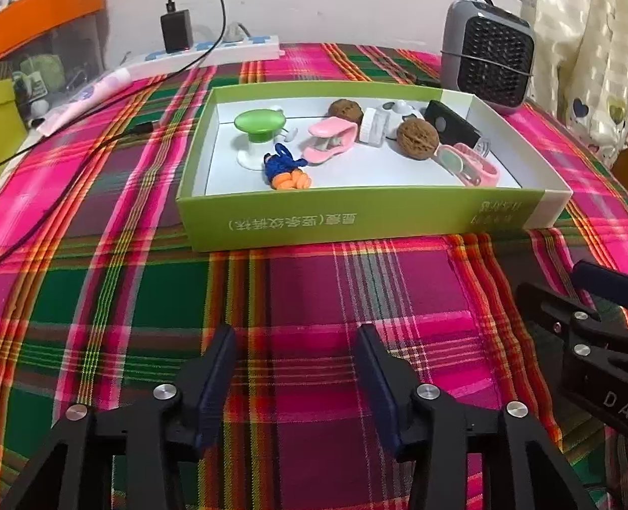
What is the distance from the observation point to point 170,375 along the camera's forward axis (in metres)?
0.11

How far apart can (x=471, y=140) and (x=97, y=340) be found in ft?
0.88

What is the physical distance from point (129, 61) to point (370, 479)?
55.3cm

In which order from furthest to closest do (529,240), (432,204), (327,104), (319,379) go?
(327,104), (529,240), (432,204), (319,379)

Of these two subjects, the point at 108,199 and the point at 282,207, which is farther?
the point at 108,199

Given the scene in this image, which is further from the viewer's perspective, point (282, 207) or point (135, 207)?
point (135, 207)

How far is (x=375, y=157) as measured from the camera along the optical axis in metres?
0.21

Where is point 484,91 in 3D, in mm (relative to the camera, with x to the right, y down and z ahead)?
(195, -182, 275)

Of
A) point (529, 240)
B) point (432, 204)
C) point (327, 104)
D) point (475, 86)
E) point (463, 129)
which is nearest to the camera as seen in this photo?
point (432, 204)

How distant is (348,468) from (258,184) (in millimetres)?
159

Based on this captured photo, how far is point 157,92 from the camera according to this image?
303 mm

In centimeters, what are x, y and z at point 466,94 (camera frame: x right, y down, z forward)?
(14.6, -15.0, 23.9)

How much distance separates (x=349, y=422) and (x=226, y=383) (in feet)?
0.16

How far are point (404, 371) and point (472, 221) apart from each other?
108mm

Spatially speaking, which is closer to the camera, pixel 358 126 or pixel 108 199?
pixel 108 199

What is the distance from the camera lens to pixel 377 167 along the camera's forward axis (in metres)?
0.20

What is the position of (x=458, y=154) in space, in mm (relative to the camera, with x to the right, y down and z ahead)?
(103, -70, 194)

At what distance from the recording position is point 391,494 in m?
0.09

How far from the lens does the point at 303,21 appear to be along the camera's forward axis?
464 millimetres

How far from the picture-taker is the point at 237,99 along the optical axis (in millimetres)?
218

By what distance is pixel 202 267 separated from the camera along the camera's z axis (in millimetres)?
146

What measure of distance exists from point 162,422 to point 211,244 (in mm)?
97

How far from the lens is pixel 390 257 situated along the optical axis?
15.4 centimetres
